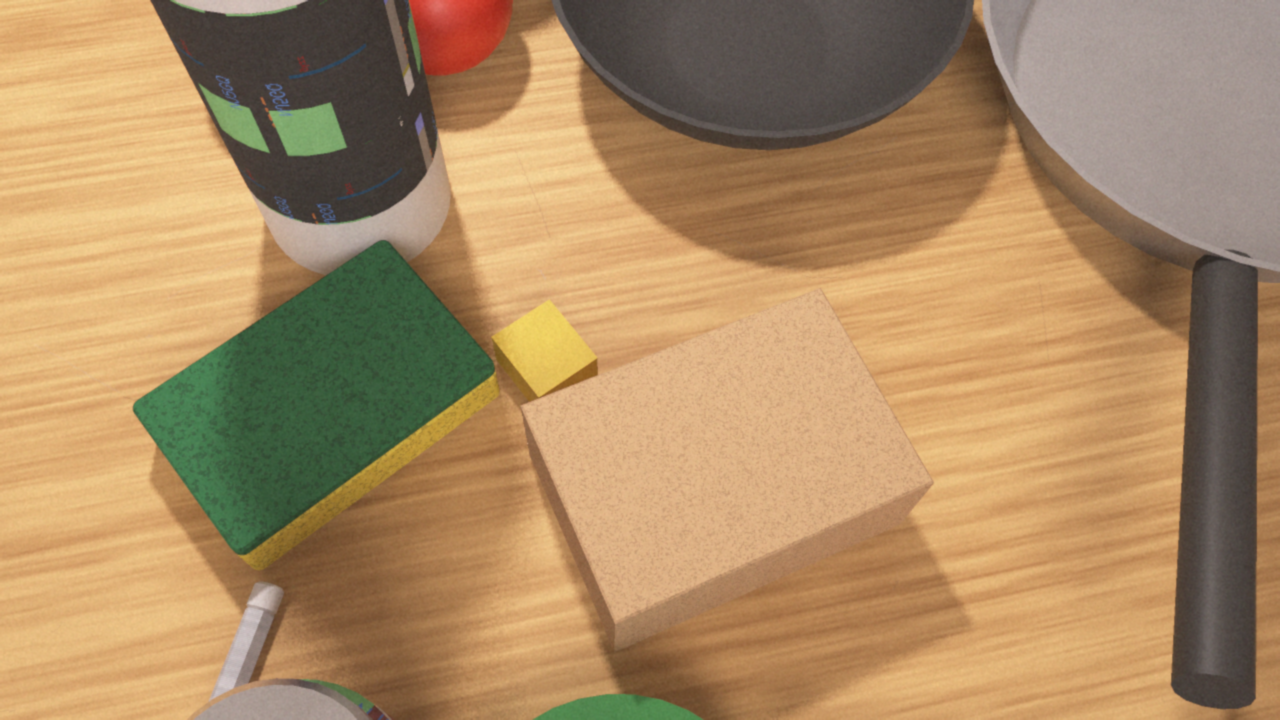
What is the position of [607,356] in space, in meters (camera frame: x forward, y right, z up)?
(0.433, -0.013, 0.001)

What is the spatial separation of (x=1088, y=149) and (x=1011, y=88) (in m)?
0.063

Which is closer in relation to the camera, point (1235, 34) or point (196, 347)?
point (196, 347)

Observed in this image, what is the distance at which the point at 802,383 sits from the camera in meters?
0.376

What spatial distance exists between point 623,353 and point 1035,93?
22.1 cm

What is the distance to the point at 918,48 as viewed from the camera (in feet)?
1.533

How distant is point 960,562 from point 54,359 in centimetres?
35.0

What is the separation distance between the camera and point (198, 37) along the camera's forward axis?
1.055 ft

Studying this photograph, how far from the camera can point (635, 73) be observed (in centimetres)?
47.8

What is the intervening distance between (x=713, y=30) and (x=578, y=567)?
0.252 m

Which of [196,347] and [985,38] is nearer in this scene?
[196,347]

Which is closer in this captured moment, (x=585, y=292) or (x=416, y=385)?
(x=416, y=385)

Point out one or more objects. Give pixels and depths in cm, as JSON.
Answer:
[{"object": "box", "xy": [721, 465], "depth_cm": 36.3}]

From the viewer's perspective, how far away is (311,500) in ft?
1.239

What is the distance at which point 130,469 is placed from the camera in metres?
0.408

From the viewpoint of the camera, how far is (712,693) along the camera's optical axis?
0.380 metres

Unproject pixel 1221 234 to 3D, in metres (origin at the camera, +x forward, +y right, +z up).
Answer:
(0.460, 0.242, 0.052)

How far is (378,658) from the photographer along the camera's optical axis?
1.252 ft
